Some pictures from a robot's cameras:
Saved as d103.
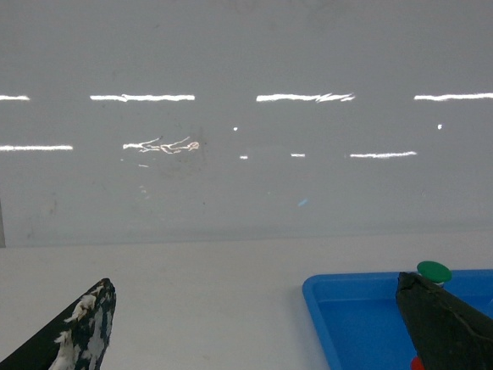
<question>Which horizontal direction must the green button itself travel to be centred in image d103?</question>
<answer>left</answer>
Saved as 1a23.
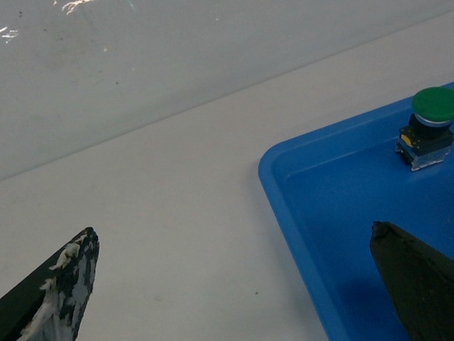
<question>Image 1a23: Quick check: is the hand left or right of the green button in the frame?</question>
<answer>left</answer>
